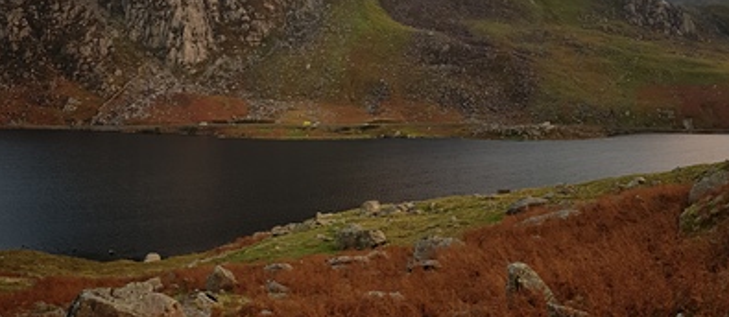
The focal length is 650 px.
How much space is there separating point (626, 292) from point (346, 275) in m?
11.3

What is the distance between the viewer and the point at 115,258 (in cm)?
5093

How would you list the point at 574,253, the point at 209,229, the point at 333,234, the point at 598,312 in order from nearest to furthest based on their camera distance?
1. the point at 598,312
2. the point at 574,253
3. the point at 333,234
4. the point at 209,229

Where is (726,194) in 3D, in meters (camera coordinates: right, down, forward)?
(11.15, 1.05, 20.93)

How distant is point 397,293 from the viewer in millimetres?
18322

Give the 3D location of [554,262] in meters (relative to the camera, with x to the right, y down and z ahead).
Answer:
(5.25, 2.86, 18.75)

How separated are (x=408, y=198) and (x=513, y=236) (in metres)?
48.7

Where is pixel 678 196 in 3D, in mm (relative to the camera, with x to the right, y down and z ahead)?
(11535, 1323, 24889)

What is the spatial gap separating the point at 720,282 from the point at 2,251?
48.1 metres

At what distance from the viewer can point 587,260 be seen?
1817 centimetres

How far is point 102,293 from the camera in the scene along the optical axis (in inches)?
606

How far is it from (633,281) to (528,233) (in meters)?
11.3

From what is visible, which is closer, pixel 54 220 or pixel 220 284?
pixel 220 284

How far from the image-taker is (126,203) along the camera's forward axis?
70.5 meters

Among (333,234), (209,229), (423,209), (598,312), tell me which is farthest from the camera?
(209,229)

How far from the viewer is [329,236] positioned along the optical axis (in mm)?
39599

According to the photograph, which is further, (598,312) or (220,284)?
(220,284)

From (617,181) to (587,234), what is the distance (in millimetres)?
27485

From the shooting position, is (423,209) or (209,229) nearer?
(423,209)

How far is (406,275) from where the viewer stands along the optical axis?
22202 millimetres

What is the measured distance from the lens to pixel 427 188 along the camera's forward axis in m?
80.4

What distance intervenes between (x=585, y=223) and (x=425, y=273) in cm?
710

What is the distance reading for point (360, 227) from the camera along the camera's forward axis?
3856 centimetres
